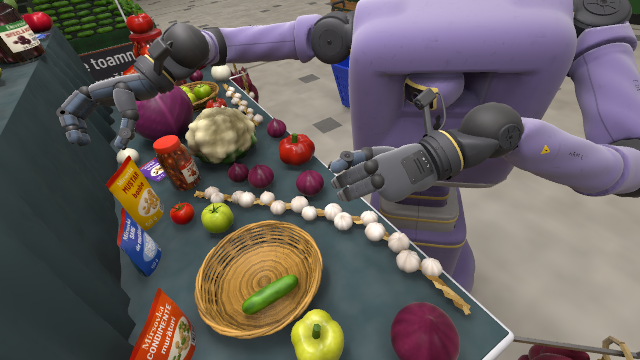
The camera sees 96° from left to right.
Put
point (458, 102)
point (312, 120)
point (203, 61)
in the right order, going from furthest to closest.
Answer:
1. point (312, 120)
2. point (458, 102)
3. point (203, 61)

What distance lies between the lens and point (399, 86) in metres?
0.62

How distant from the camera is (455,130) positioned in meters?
0.39

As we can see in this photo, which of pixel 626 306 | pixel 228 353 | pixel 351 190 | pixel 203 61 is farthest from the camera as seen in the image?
pixel 626 306

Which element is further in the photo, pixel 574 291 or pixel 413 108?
pixel 574 291

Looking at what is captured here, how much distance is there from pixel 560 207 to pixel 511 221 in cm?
30.5

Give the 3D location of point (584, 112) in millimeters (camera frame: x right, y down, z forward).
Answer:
(469, -120, 513)

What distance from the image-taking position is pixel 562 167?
37.4cm

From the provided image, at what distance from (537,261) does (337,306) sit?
1.39m

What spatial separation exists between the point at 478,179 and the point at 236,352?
680 mm

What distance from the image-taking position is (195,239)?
57.7 centimetres

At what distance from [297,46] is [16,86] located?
1.811ft

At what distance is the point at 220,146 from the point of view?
688 mm

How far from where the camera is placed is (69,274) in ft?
1.23

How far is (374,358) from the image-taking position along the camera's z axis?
389mm

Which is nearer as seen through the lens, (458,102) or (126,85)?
(126,85)

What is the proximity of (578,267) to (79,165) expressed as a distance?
1899mm

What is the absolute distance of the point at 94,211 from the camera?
0.56 metres

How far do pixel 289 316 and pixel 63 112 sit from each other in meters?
0.45

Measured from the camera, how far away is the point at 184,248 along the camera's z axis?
563 millimetres

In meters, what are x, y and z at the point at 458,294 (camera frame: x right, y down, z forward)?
(0.211, 0.174, 0.440)

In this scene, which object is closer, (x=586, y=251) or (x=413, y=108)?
(x=413, y=108)

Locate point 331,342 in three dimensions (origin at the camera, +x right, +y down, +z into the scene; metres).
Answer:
(0.014, 0.196, 0.349)
